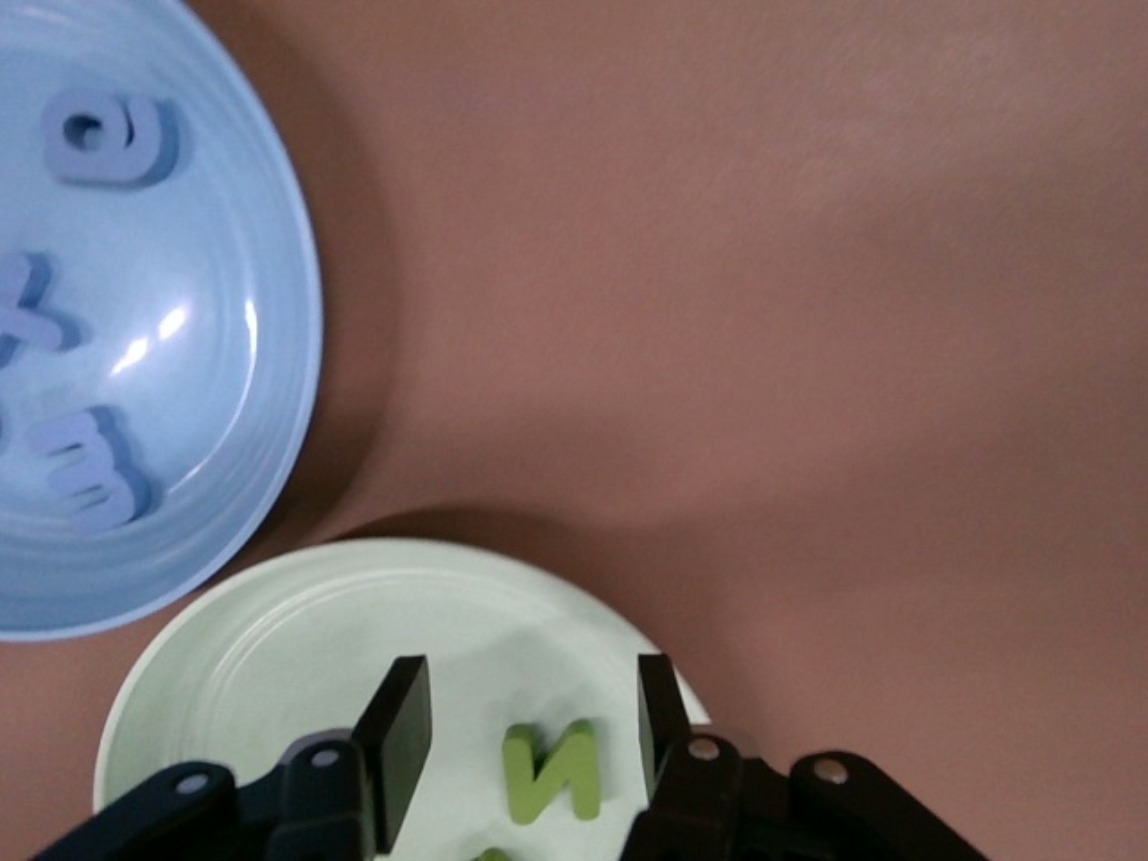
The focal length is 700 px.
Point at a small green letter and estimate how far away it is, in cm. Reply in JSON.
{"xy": [571, 763], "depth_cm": 21.8}
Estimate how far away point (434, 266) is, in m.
0.204
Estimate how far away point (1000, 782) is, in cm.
22.5
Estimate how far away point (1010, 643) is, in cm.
21.6
